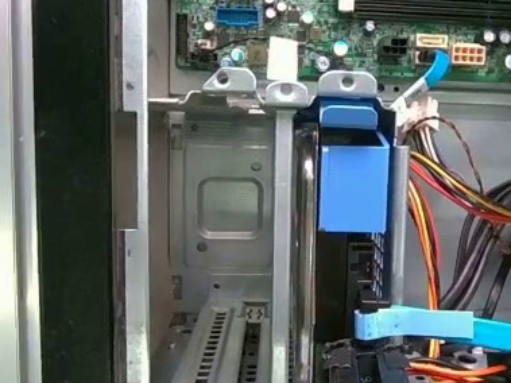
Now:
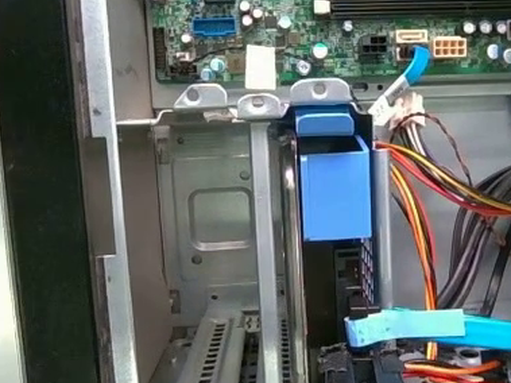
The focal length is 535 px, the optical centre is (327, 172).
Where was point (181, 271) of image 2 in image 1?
[185, 257]
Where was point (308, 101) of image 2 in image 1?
[335, 93]
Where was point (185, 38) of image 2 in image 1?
[208, 26]
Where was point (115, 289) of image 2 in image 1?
[134, 263]
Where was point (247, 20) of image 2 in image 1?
[271, 13]
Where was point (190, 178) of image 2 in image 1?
[202, 166]
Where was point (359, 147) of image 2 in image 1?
[379, 142]
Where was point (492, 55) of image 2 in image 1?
[510, 66]
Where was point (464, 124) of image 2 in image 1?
[476, 132]
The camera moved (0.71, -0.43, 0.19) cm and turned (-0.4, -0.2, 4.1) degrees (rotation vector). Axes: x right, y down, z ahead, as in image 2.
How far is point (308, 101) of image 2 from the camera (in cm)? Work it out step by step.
In image 1: (335, 93)
Lens distortion: small
Corrected for the turn = (335, 93) rotated by (0.4, 0.2, -4.1) degrees = (331, 89)
Disparity in x = 331 - 308 = 23 px
Pixels from centre = 331 - 327 = 4 px
Depth = (focal length * move right - pixels from centre * move ahead) / disparity = (535 * 0.71 - 4 * 0.19) / 23 = (379.85 - 0.76) / 23 = 379.09 / 23 = 16.5 cm
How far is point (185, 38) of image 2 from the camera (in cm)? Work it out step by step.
In image 1: (208, 26)
Lens distortion: small
Corrected for the turn = (208, 26) rotated by (0.4, 0.2, -4.1) degrees = (199, 31)
Disparity in x = 199 - 185 = 14 px
Pixels from centre = 199 - 327 = -128 px
Depth = (focal length * move right - pixels from centre * move ahead) / disparity = (535 * 0.71 - (-128) * 0.19) / 14 = (379.85 - (-24.32)) / 14 = 404.17 / 14 = 28.9 cm
